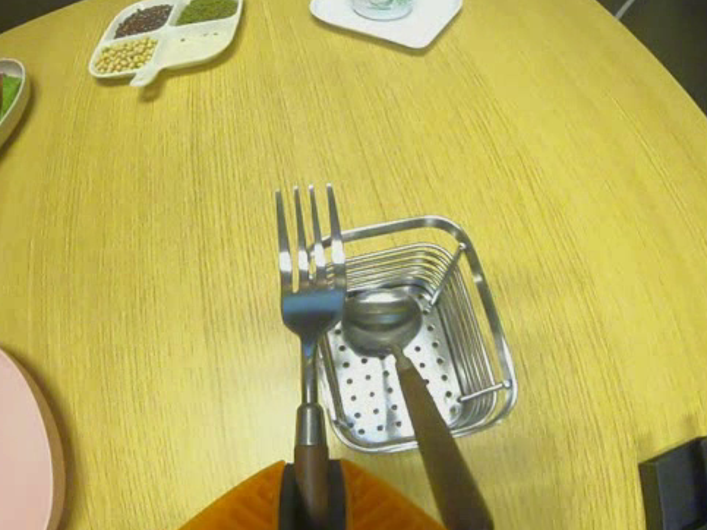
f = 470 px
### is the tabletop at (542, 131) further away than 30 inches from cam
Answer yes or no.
No

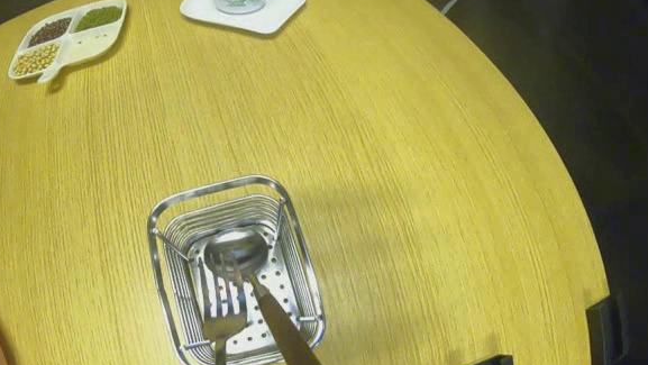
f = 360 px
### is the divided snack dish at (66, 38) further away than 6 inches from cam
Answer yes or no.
Yes

